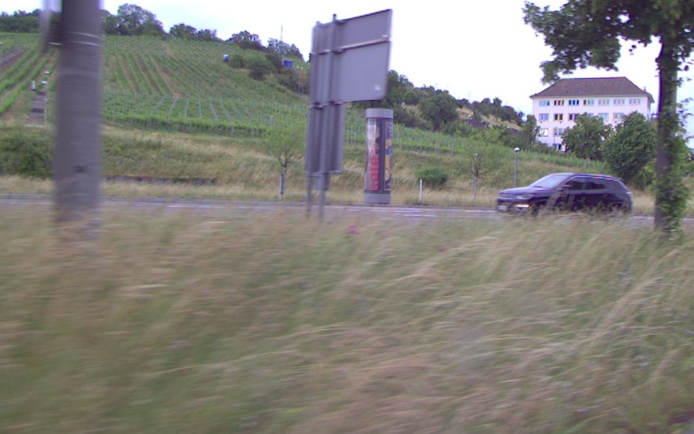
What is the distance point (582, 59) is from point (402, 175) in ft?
160

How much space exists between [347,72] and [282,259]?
4249 millimetres

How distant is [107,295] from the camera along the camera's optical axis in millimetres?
4536

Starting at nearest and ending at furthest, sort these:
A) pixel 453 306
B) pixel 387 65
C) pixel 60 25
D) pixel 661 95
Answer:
pixel 453 306
pixel 60 25
pixel 387 65
pixel 661 95

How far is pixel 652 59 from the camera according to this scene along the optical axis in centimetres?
1026

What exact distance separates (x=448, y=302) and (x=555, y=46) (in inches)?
266

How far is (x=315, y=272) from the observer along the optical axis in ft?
18.5

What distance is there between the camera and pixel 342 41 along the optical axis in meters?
9.61

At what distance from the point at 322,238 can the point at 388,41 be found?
340cm

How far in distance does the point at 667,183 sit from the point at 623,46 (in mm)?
2247

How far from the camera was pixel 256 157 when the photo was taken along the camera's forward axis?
180 ft

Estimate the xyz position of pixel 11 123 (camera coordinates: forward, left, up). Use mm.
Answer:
(54484, 26083, 7037)

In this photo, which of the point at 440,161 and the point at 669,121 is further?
the point at 440,161

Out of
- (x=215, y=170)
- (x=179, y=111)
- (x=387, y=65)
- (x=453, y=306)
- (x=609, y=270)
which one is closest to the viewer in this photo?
(x=453, y=306)

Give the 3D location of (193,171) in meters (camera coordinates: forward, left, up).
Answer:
(49.87, 11.12, 3.22)

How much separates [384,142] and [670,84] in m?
24.8

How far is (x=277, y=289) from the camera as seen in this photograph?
4.83 m

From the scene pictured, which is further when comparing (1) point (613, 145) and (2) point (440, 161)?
(2) point (440, 161)

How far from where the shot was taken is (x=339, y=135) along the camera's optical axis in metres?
9.61

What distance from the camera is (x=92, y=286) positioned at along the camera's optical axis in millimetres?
3919

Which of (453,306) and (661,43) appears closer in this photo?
(453,306)

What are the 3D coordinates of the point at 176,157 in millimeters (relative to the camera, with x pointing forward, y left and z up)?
(52461, 12987, 4418)

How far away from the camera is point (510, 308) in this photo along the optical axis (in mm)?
4340
